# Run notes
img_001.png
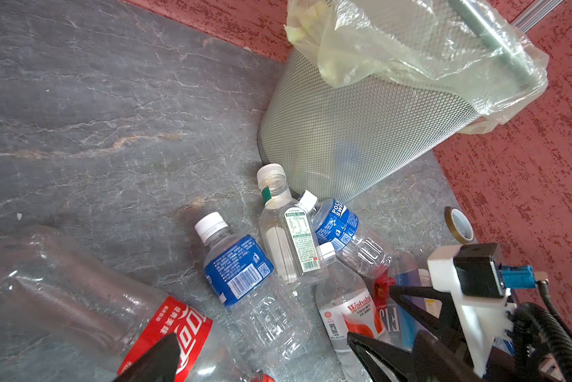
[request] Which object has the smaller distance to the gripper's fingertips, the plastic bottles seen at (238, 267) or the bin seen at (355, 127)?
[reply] the plastic bottles
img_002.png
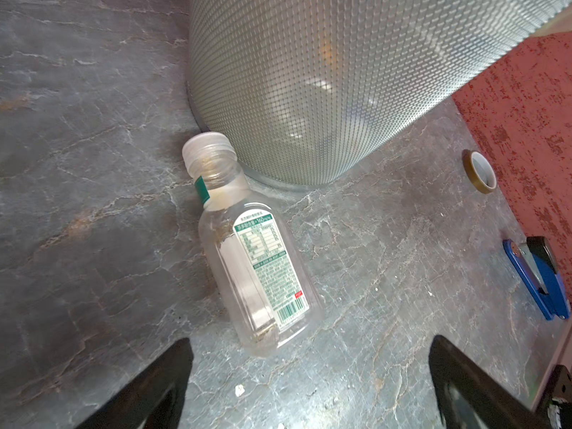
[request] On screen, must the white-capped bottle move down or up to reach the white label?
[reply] up
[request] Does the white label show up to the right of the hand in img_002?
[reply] no
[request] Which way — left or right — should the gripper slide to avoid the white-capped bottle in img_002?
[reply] right
